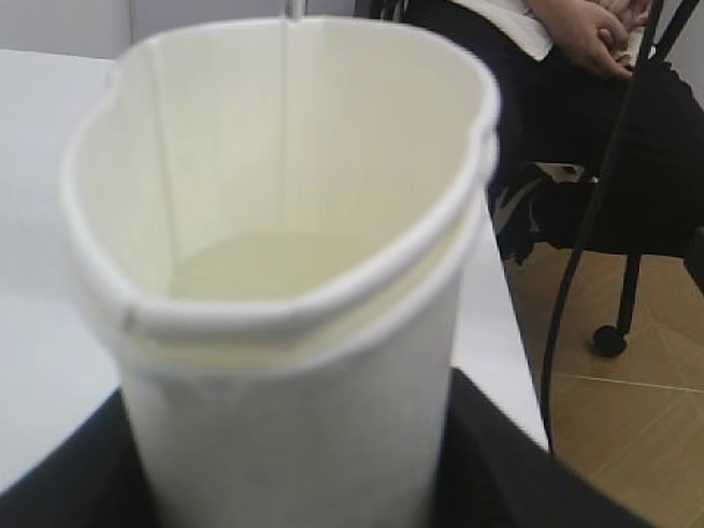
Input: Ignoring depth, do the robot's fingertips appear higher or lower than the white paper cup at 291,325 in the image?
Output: lower
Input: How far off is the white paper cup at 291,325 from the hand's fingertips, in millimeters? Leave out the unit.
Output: 54
